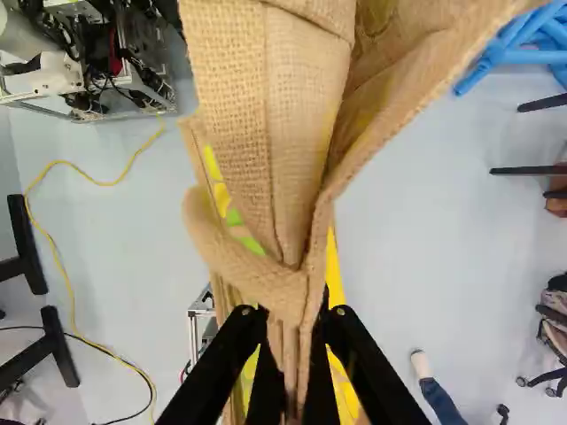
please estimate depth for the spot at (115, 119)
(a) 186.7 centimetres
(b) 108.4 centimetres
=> b
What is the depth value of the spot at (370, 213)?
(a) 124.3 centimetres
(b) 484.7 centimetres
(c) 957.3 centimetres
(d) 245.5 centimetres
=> a
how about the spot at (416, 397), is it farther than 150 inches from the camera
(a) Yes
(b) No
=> b
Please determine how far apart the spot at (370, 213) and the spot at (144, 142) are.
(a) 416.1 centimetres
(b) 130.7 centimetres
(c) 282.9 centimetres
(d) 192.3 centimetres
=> b
